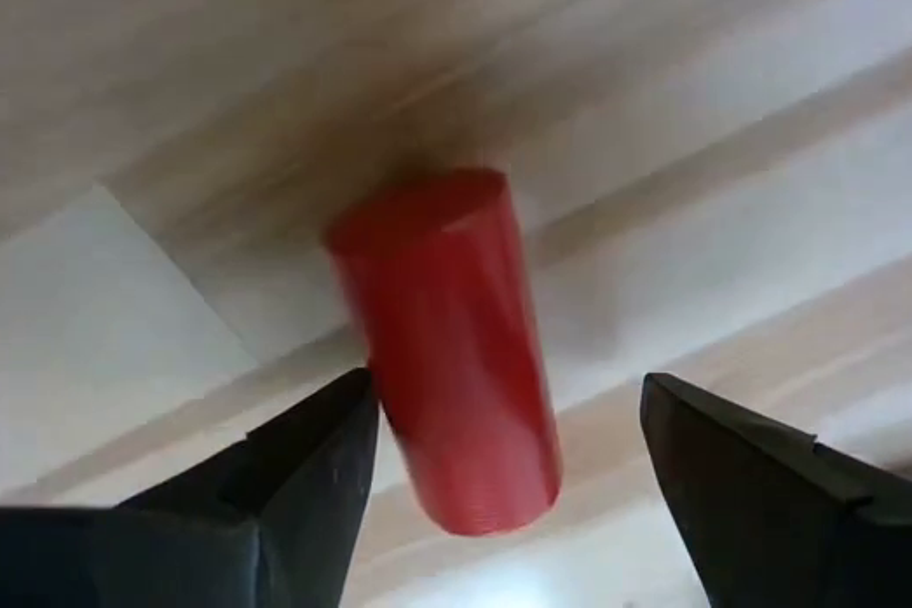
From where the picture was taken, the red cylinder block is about eight centimetres away.
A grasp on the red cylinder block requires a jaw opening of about three centimetres.
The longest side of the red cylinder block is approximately six centimetres.
